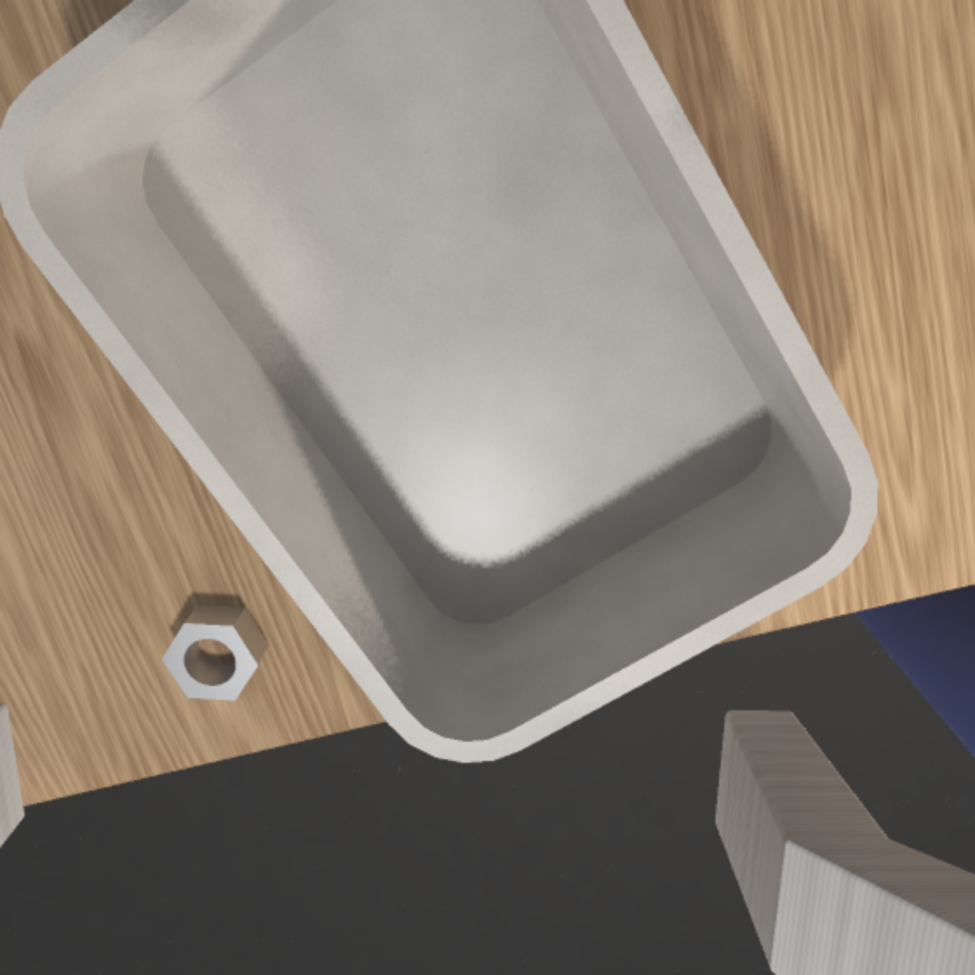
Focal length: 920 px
Input: Along the gripper's forward direction, how far do the fingertips have left to the bin at 446,338?
Output: Around 23.0cm
Input: Is the TCP nearer point 538,624 or the nut at 206,671?
Output: Point 538,624
Input: Distance and direction, both horizontal and vertical, from the gripper's aim to the bin at 446,338?
Output: 0.0cm right, then 2.3cm up
Input: sideways offset point 479,54 vs gripper
Output: 1.2cm right
Input: Determine if the end effector, advanced 10cm along its pointing direction, would still be short of point 479,54.
Output: Yes
Input: Could you tell me how far to the left or right point 789,331 is from the fingers?
Output: 9.5cm right
Input: What distance along the pointing axis separates the jaws from point 789,331?
Output: Around 14.6cm
Input: How far is point 479,54 from the tool's pointing line, up or down, in the wrist camera image?
Output: 11.5cm up
